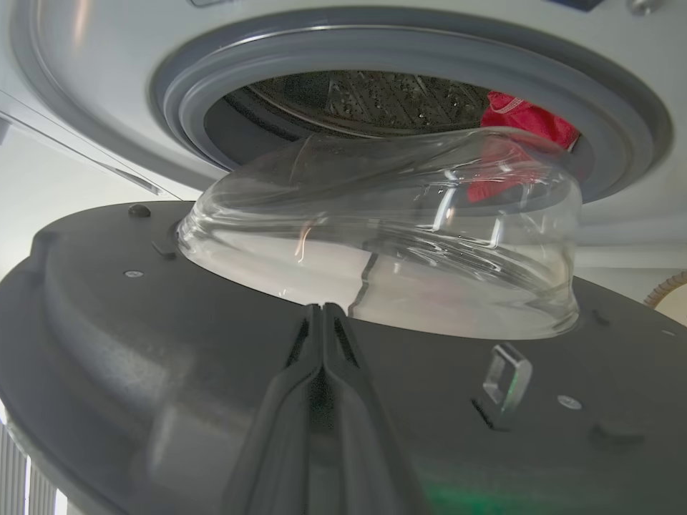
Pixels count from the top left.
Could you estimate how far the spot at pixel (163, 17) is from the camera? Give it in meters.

0.120

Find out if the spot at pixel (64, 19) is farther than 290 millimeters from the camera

No

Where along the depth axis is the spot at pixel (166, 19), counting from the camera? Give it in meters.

0.122

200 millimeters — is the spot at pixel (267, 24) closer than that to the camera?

Yes

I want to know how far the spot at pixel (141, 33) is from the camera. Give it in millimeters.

130

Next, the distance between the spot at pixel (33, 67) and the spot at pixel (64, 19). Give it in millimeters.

46

